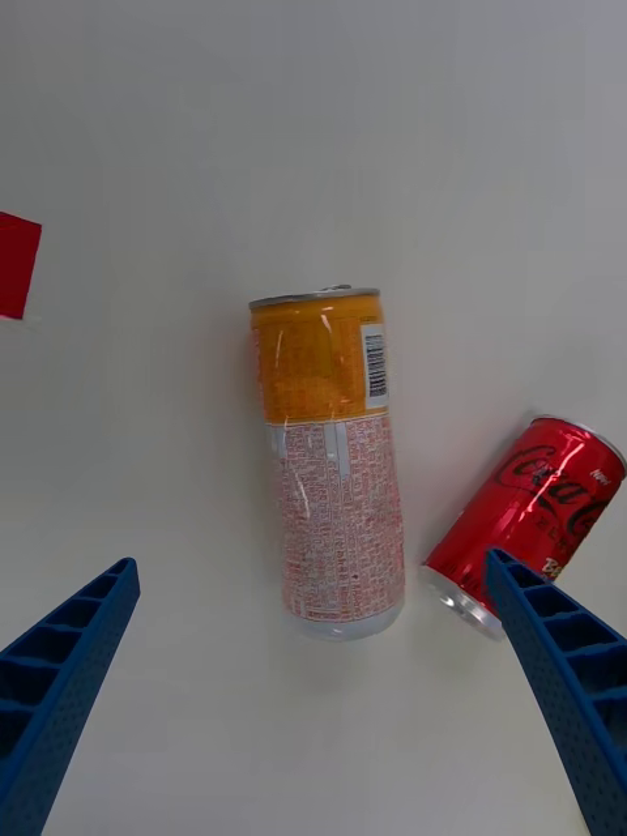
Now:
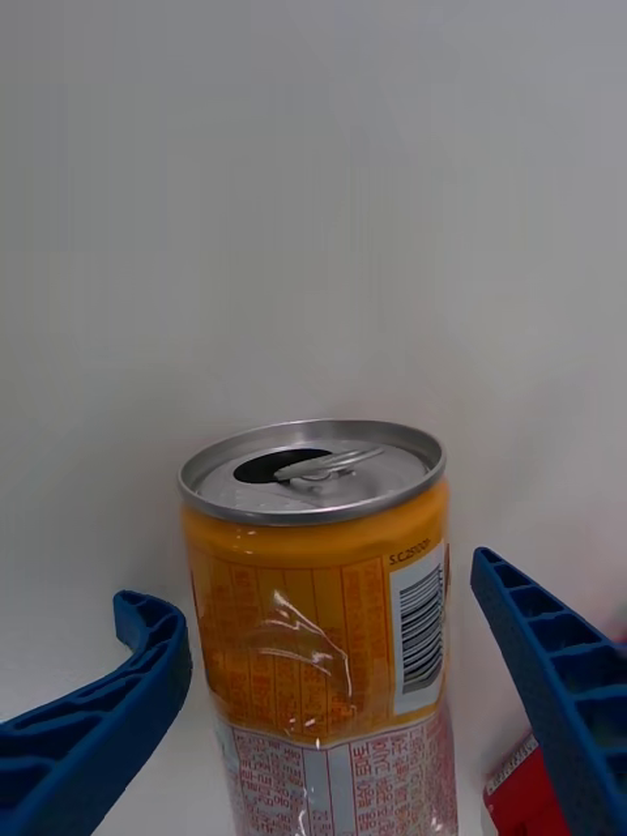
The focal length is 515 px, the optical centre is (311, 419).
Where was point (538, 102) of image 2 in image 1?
[416, 151]
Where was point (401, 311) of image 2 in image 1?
[352, 254]
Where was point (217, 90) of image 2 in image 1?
[258, 135]
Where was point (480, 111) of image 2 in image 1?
[387, 154]
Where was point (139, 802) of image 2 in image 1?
[202, 560]
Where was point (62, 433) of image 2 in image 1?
[172, 307]
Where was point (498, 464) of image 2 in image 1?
[410, 348]
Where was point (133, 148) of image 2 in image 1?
[217, 159]
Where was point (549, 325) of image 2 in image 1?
[431, 269]
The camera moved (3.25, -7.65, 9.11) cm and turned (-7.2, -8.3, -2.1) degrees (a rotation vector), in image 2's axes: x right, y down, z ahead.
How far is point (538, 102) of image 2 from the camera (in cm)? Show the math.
Same point in image 1: (416, 151)
Lens distortion: small
With the camera's turn undone = (416, 151) rotated by (7.2, 8.3, 2.1) degrees = (521, 54)
Disparity in y = 54 − 102 = -48 px
Pixels from centre = 54 − 419 = -365 px
Depth = (focal length × move down − pixels from centre × move ahead) ÷ disparity = (515 × (-7.65) − (-365) × 9.11) ÷ (-48) = (-3939.75 − (-3325.15)) ÷ (-48) = -614.6 ÷ (-48) = 12.8 cm
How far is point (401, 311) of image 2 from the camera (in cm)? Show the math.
Same point in image 1: (352, 254)
Lens distortion: small
With the camera's turn undone = (352, 254) rotated by (7.2, 8.3, 2.1) degrees = (440, 177)
Disparity in y = 177 − 311 = -134 px
Pixels from centre = 177 − 419 = -242 px
Depth = (focal length × move down − pixels from centre × move ahead) ÷ disparity = (515 × (-7.65) − (-242) × 9.11) ÷ (-134) = (-3939.75 − (-2204.62)) ÷ (-134) = -1735.13 ÷ (-134) = 12.9 cm
